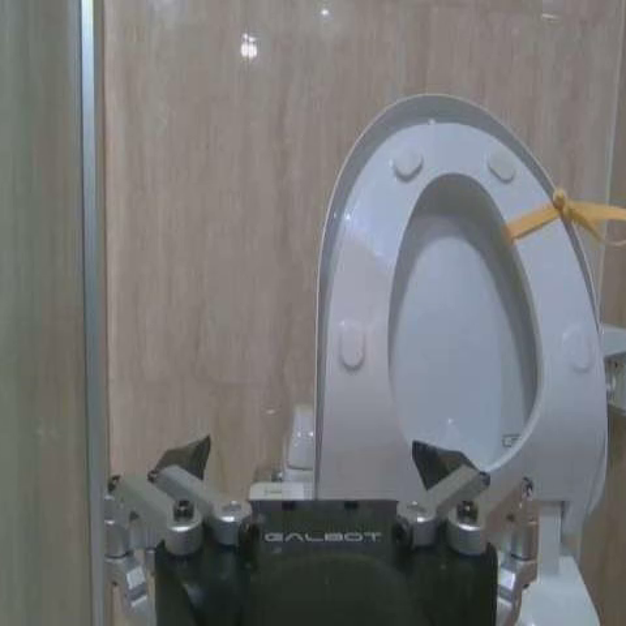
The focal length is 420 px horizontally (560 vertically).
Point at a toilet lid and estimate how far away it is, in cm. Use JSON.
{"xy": [458, 333], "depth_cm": 59.3}
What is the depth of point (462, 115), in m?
0.577
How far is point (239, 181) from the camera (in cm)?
83.3
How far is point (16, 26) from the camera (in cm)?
75.1
